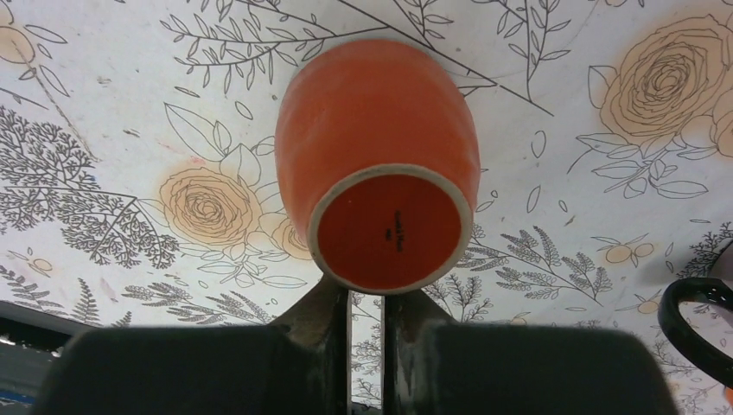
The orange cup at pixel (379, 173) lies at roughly 7.7 cm from the camera.
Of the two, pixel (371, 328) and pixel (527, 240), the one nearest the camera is pixel (371, 328).
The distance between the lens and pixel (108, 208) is 15.2 cm.
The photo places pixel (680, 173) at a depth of 14.3 cm.
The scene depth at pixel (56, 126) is 13.1 cm.
